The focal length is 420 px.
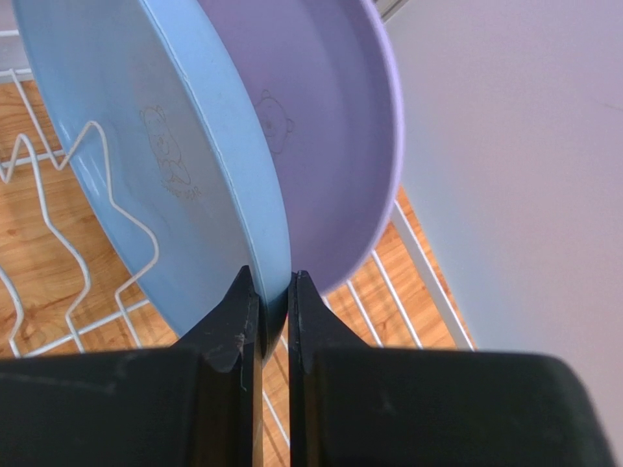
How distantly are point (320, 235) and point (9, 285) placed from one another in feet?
0.591

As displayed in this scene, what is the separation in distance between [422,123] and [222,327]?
40.2 cm

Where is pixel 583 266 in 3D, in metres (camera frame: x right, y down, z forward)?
(0.237, 0.029, 0.384)

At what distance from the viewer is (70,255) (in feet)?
0.821

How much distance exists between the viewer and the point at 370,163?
7.12 inches

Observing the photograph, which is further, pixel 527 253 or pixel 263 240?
pixel 527 253

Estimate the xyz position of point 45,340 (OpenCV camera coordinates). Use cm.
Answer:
(-15.6, 6.3, 23.1)

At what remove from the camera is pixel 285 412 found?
307 millimetres

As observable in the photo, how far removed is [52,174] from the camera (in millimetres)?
255

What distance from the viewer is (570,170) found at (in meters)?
0.367

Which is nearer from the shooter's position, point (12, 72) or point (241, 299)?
point (241, 299)

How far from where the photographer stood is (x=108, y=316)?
25.4cm

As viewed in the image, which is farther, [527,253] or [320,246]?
[527,253]

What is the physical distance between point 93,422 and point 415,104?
0.458m

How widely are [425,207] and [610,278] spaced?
174 millimetres

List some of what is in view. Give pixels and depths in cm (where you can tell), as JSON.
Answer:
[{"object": "light blue plate", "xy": [159, 146]}, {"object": "lavender plate", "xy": [326, 127], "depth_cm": 20.4}]

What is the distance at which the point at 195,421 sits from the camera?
1.40 inches

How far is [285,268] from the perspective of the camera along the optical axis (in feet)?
0.381
